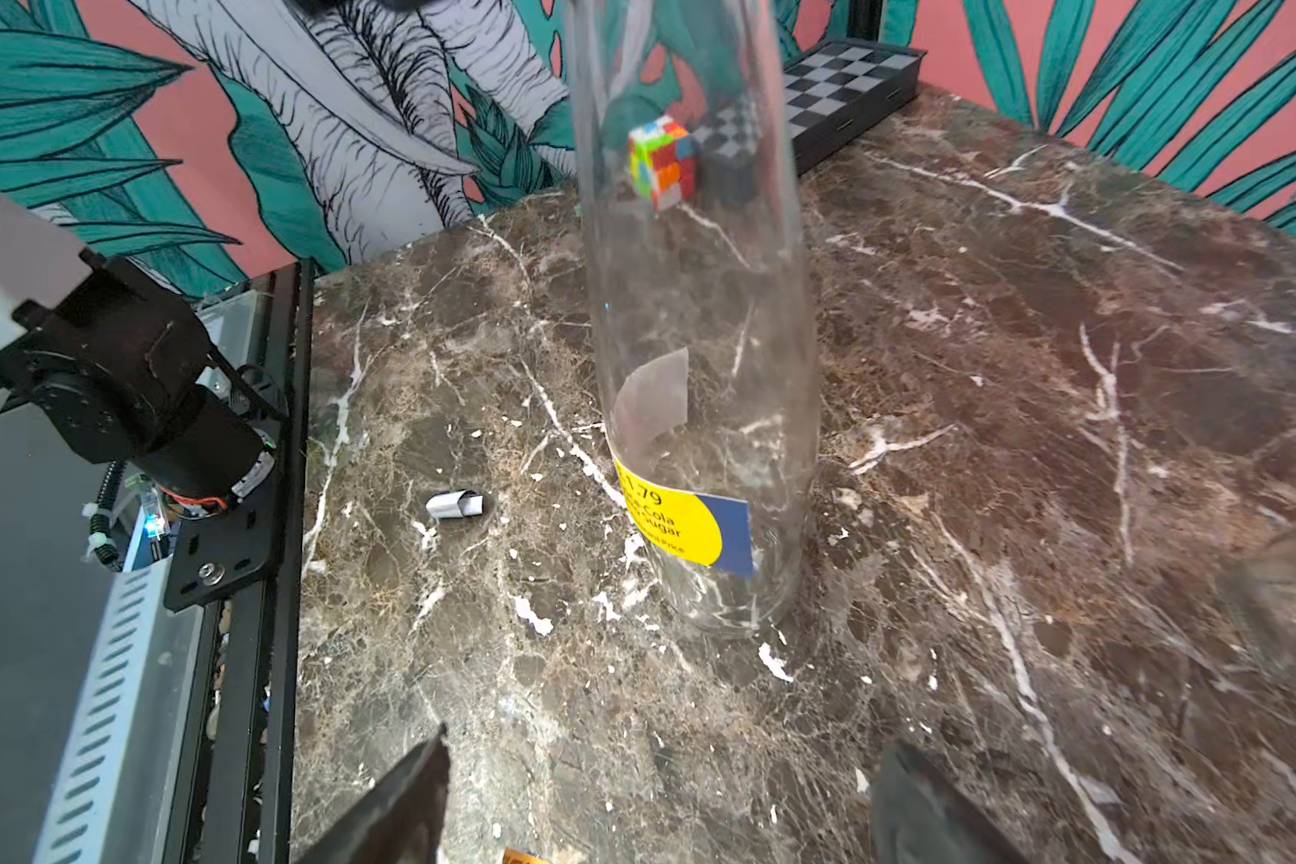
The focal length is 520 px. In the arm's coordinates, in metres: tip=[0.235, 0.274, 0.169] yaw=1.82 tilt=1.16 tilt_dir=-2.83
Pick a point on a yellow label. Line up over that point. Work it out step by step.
Yellow label: pixel (675, 521)
Where the gripper would land: (710, 856)
Offset right in the image: about -0.001 m
Offset up in the image: about 0.085 m
Image right, in the arm's axes = (cos(yaw), sin(yaw)) = (cos(1.82), sin(1.82)) = (-0.247, 0.969)
Image up, in the arm's axes = (-sin(yaw), cos(yaw)) = (-0.969, -0.247)
Move = offset right * image right + offset up * image up = -0.001 * (-0.247, 0.969) + 0.085 * (-0.969, -0.247) = (-0.082, -0.022) m
Target = tip + move = (0.235, 0.274) + (-0.082, -0.022) = (0.153, 0.252) m
Distance to move = sqrt((-0.082)^2 + (-0.022)^2) = 0.085 m
Already lined up (within 0.02 m)? 0.085 >= 0.02, so no
